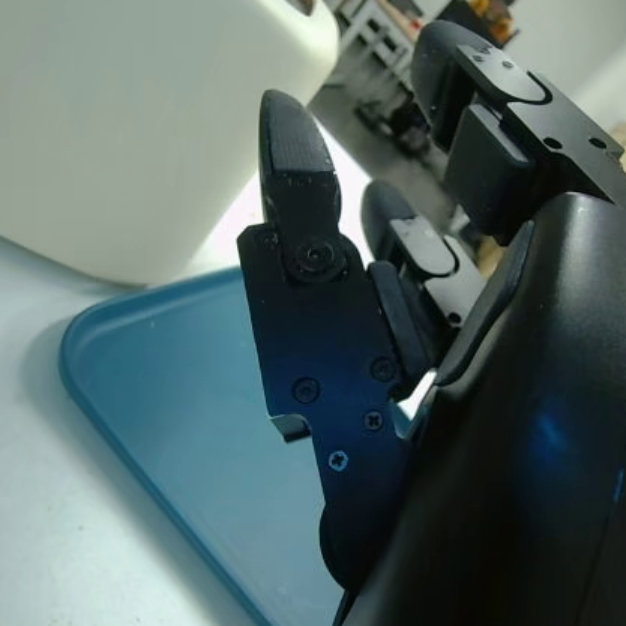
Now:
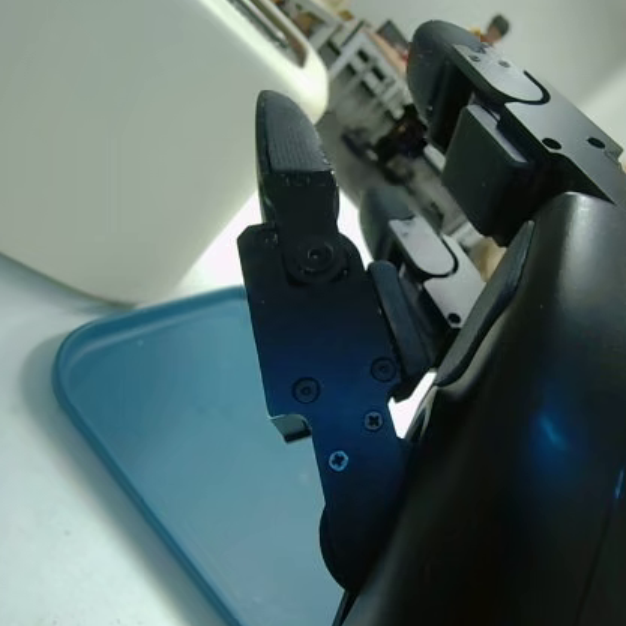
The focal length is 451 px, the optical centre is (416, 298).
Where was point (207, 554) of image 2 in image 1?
[229, 545]
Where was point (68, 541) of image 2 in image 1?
[81, 536]
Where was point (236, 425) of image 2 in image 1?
[255, 410]
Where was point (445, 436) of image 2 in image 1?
on the gripper
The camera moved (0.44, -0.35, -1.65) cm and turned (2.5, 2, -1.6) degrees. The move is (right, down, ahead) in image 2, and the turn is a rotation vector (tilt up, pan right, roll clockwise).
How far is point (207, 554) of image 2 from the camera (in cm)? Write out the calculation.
In image 1: (229, 545)
Lens distortion: small
Corrected for the turn = (229, 545) rotated by (-2.5, -2, 1.6) degrees = (198, 570)
Shift in y = 570 - 554 = 16 px
Pixels from centre = 570 - 298 = 272 px
Depth = (focal length * move down - pixels from centre * move ahead) / shift = (451 * (-0.35) - 272 * (-1.65)) / 16 = (-157.85 - (-448.8)) / 16 = 290.95 / 16 = 18.2 cm
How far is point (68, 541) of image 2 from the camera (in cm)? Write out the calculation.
In image 1: (81, 536)
Lens distortion: small
Corrected for the turn = (81, 536) rotated by (-2.5, -2, 1.6) degrees = (40, 559)
Shift in x = 40 - 68 = -28 px
Pixels from centre = 40 - 416 = -376 px
Depth = (focal length * move right - pixels from centre * move ahead) / shift = (451 * 0.44 - (-376) * (-1.65)) / (-28) = (198.44 - 620.4) / (-28) = -421.96 / (-28) = 15.1 cm
